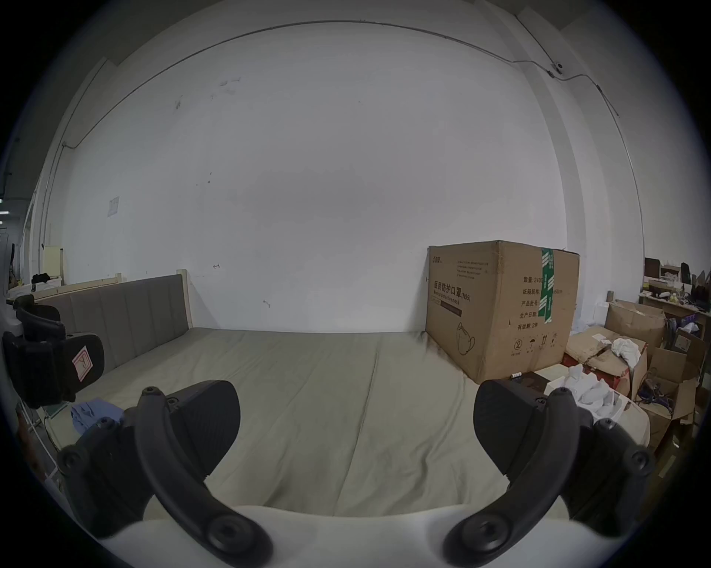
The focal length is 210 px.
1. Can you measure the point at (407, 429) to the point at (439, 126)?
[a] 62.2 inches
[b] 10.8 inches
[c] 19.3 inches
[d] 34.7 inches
a
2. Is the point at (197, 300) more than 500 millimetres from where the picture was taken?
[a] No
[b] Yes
b
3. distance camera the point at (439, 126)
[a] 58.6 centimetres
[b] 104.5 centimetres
b
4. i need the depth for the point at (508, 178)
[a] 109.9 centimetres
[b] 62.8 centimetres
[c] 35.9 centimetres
a
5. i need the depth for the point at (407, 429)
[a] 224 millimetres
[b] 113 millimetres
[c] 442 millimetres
c
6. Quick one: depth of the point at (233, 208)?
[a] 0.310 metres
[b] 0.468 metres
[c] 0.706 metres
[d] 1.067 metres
d
